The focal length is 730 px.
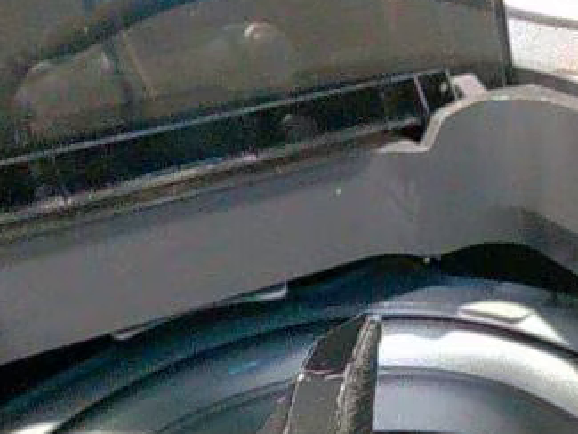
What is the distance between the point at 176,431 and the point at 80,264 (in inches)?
5.81

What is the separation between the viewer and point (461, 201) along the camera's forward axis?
0.420 meters

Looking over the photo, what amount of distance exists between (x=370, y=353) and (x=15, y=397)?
0.420 m

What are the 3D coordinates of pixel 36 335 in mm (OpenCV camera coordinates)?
(-133, 64, 410)

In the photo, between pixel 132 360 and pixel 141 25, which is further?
pixel 132 360

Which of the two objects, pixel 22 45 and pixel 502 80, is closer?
pixel 22 45

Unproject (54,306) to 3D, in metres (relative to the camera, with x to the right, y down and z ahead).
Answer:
(-0.122, 0.048, 0.405)

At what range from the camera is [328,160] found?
411mm

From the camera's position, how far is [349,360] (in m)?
0.092

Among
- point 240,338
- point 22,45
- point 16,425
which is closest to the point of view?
point 22,45

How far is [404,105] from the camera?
42.0 cm

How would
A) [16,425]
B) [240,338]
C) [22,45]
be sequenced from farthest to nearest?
[240,338] → [16,425] → [22,45]

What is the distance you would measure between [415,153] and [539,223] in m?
0.086

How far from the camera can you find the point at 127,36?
1.331 ft

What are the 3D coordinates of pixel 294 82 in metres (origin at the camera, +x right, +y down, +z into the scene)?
(0.004, -0.078, 0.429)

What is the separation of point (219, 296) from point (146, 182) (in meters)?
0.075

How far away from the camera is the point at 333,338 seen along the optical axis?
0.323ft

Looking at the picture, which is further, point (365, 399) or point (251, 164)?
point (251, 164)

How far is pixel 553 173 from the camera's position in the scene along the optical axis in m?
0.393

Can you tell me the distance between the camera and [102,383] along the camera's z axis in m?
0.471

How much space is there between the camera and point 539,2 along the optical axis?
46.4 centimetres

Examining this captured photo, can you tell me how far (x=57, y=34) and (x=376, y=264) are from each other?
0.744 feet

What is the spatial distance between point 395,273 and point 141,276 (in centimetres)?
16.2
